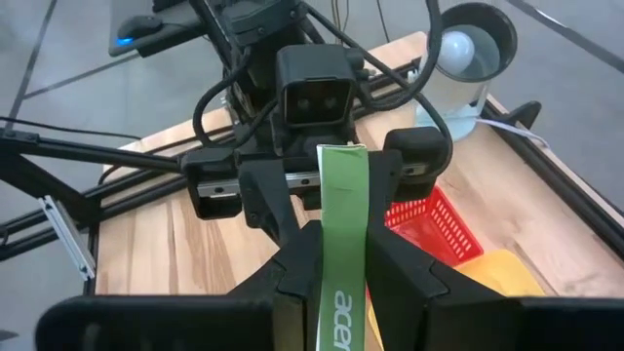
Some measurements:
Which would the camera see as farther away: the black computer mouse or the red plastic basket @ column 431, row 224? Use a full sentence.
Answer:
Comparing how far the black computer mouse and the red plastic basket @ column 431, row 224 are from the camera, the farther is the black computer mouse.
